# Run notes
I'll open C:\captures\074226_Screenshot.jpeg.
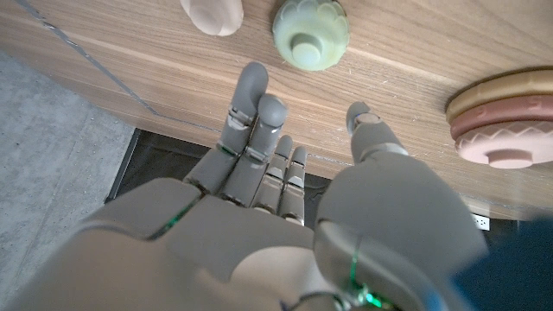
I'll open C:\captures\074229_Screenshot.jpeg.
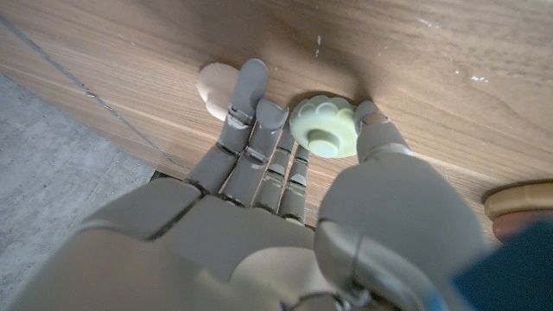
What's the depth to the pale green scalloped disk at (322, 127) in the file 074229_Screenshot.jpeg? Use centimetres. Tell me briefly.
About 13.3cm.

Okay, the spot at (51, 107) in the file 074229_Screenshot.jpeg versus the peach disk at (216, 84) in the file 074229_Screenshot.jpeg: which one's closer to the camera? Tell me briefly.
It's the peach disk at (216, 84) in the file 074229_Screenshot.jpeg.

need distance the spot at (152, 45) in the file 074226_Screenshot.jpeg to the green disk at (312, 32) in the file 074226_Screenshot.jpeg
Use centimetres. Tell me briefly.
I get 21.5cm.

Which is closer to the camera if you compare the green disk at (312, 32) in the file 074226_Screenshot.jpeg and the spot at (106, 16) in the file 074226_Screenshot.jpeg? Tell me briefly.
That would be the green disk at (312, 32) in the file 074226_Screenshot.jpeg.

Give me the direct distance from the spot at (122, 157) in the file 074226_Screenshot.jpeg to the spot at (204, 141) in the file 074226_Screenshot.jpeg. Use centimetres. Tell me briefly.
Somewhere around 35.6cm.

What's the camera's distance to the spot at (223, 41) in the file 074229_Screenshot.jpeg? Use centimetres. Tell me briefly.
The depth is 12.9cm.

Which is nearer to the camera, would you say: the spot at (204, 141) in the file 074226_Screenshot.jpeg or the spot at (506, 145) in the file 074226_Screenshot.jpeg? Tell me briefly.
Looks like the spot at (506, 145) in the file 074226_Screenshot.jpeg.

